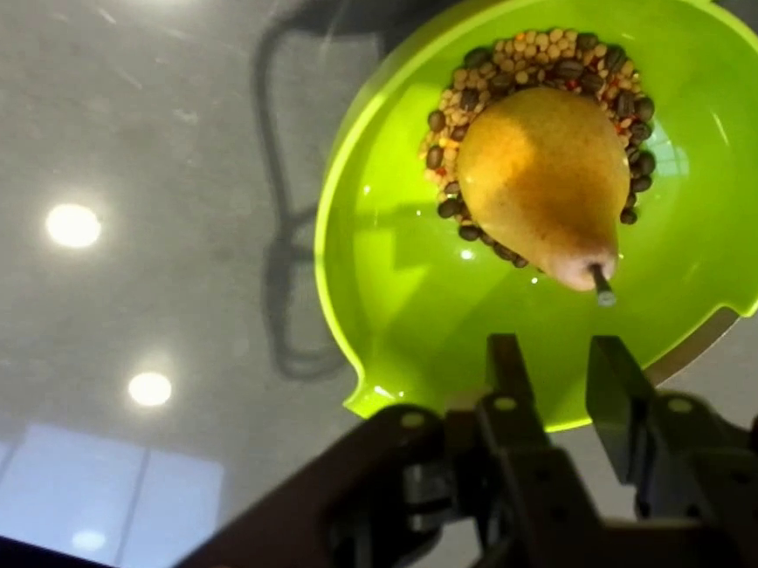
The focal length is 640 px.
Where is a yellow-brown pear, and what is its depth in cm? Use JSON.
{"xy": [543, 173], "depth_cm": 23.6}
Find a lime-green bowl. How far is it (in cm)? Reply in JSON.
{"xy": [423, 293], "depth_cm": 31.3}
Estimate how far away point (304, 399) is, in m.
0.374
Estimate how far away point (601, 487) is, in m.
0.483
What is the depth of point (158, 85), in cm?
26.5
